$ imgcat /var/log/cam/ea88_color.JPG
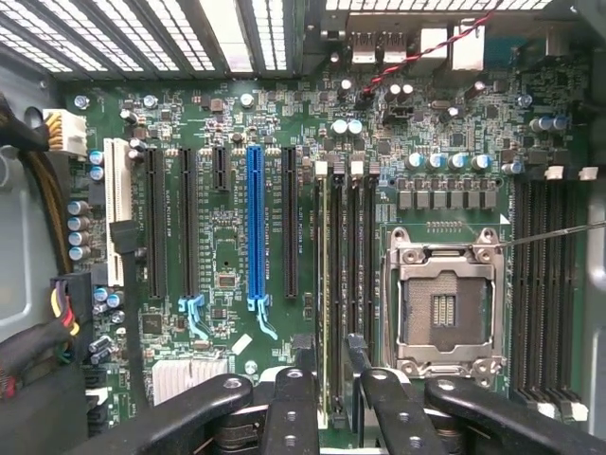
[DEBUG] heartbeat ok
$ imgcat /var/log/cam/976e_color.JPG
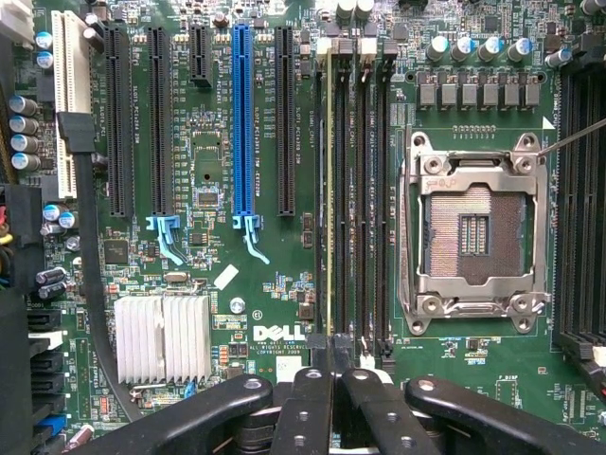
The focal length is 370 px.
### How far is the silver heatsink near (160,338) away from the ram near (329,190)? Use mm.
About 111mm, straight-line.

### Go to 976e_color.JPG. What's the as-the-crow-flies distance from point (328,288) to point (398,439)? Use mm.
About 107mm.

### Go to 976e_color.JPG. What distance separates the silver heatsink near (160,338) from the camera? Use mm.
The depth is 185mm.

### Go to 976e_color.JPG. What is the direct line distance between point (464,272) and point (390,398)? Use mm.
116mm

